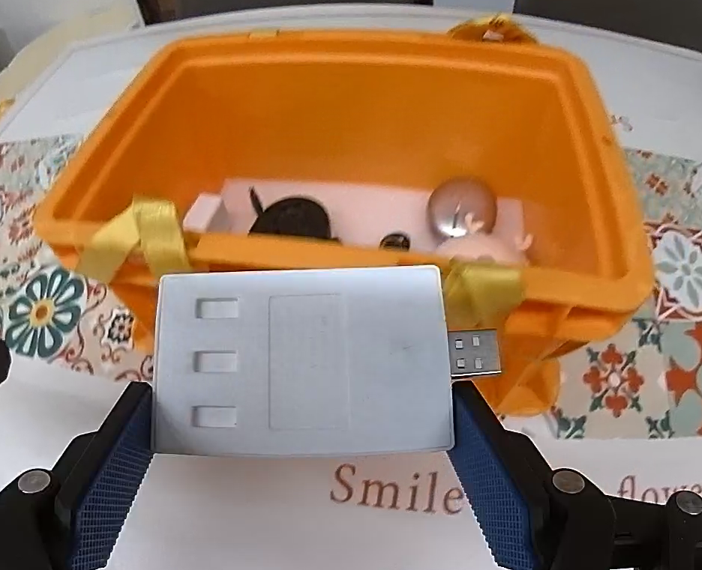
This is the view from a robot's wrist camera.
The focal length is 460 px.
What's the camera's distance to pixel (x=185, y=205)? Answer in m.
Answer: around 0.337 m
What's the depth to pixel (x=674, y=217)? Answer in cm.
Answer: around 35.8 cm
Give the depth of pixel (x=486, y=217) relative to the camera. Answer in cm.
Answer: around 32.0 cm
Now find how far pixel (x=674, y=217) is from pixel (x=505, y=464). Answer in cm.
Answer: around 40.2 cm
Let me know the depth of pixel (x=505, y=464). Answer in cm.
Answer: around 8.5 cm
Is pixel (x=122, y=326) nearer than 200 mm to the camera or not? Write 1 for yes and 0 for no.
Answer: 0
